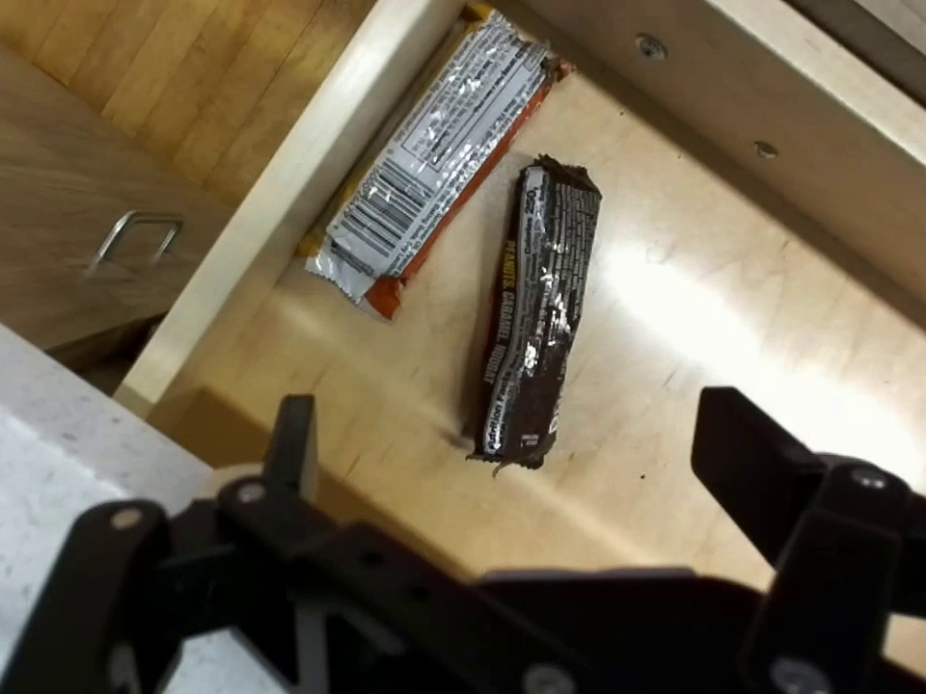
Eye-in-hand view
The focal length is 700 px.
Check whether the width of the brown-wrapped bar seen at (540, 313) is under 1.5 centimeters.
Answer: no
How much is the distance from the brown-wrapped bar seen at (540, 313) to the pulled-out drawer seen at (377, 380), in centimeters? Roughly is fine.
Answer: Around 8 centimeters.
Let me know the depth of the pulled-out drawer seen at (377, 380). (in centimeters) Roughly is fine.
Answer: Approximately 31 centimeters.
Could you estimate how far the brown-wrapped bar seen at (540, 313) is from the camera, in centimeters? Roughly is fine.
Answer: About 27 centimeters.
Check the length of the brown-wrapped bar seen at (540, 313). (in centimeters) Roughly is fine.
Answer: About 12 centimeters.
